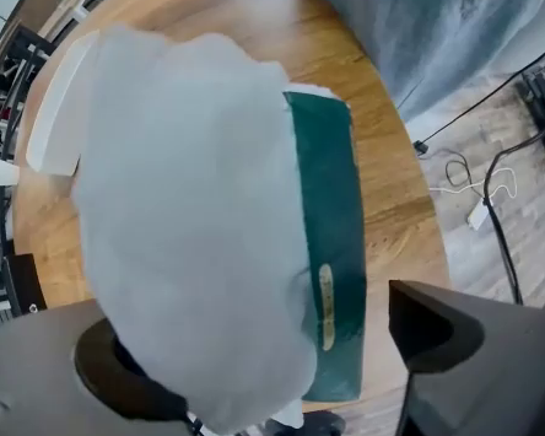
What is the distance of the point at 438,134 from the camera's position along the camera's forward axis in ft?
2.363

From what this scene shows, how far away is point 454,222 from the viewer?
0.751 m

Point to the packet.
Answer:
[216,241]

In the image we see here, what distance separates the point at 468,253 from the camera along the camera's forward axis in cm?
73.7

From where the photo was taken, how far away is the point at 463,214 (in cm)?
73.3

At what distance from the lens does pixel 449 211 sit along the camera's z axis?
754mm
